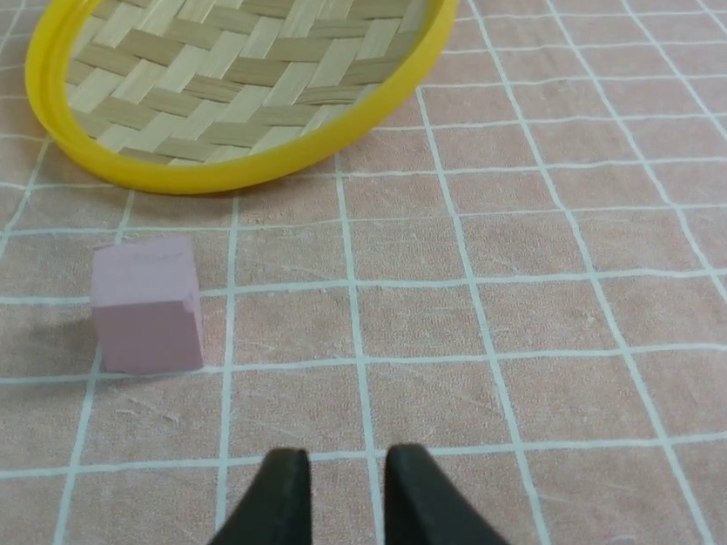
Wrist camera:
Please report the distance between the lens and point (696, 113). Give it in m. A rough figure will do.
0.41 m, roughly.
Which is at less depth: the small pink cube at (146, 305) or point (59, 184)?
The small pink cube at (146, 305) is closer.
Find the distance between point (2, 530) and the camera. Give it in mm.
Estimated at 231 mm.
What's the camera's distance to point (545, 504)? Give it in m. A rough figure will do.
I'd estimate 0.24 m.
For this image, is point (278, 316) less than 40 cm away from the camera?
Yes
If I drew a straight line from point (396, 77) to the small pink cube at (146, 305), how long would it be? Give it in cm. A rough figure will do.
Around 15 cm.
